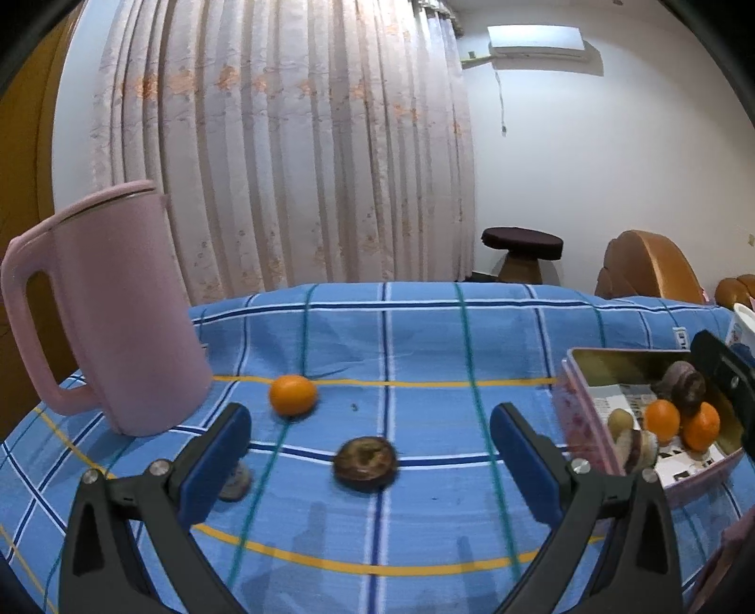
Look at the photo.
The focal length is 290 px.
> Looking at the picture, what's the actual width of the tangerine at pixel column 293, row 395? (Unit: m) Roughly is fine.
I'd estimate 0.04m.
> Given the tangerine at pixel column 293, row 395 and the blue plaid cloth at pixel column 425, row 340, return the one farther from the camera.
Probably the blue plaid cloth.
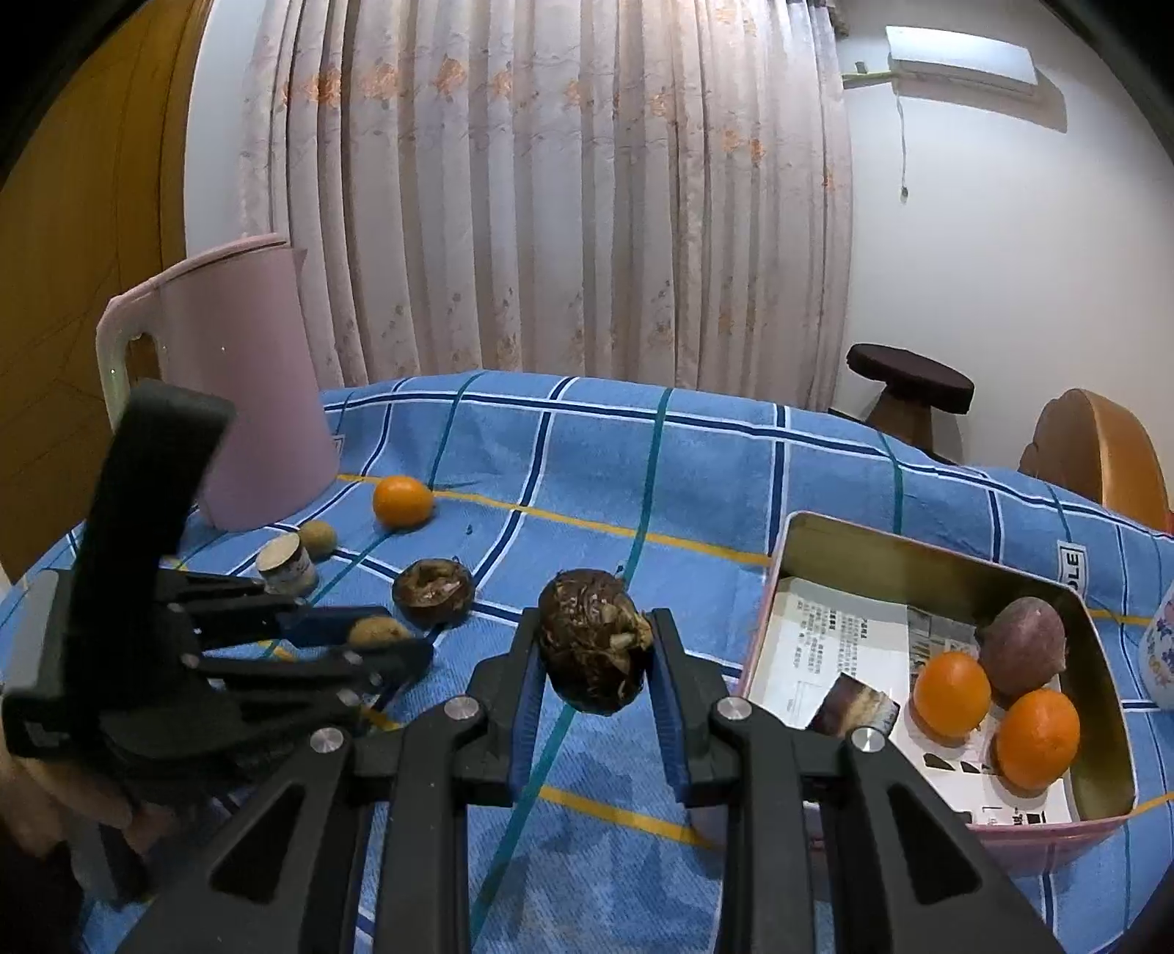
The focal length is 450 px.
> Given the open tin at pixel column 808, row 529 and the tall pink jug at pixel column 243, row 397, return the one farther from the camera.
Probably the tall pink jug.
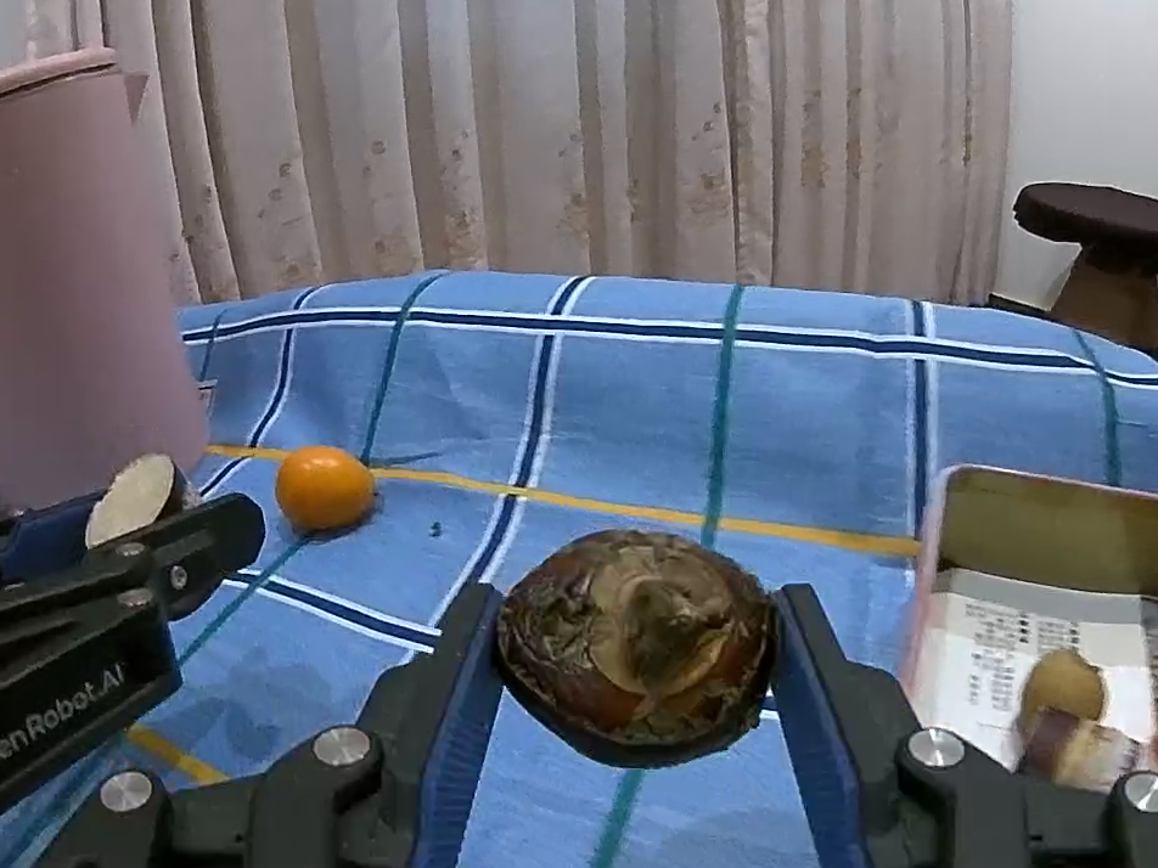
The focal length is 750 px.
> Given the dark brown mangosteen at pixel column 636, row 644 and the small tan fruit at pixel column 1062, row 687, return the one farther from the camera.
Probably the small tan fruit.
